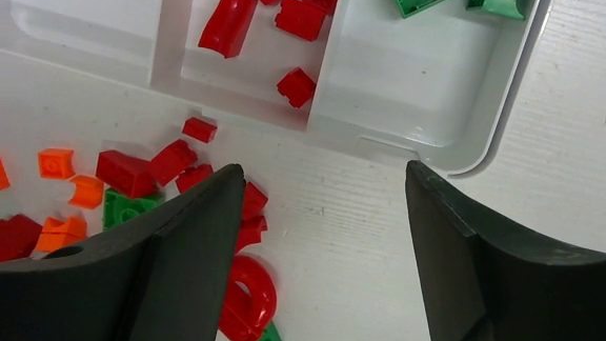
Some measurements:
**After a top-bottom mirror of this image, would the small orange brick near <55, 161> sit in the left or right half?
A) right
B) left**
B)

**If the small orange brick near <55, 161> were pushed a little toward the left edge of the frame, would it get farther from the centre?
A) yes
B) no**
A)

